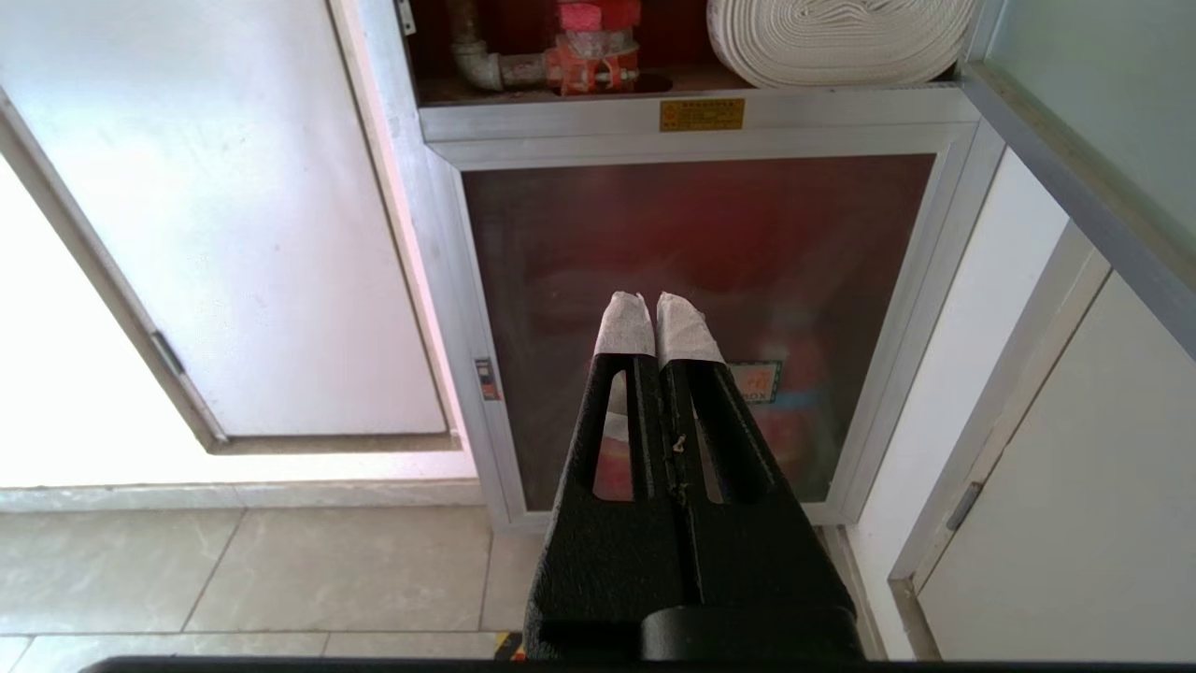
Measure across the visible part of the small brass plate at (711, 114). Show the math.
Real size ≈ 9.3 cm
Endpoints: (659, 116), (742, 113)
Size in pixels = √((742 − 659)² + (116 − 113)²) = 83 px
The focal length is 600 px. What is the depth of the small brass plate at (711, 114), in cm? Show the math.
Distance = focal length × real size ÷ size in pixels = 600 × 9.3 ÷ 83 = 67.2 cm
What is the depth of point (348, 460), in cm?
136.1
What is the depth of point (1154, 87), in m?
0.389
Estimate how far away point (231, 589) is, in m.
1.294
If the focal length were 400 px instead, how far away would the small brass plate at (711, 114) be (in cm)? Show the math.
Distance = focal length × real size ÷ size in pixels = 400 × 9.3 ÷ 83 = 44.8 cm
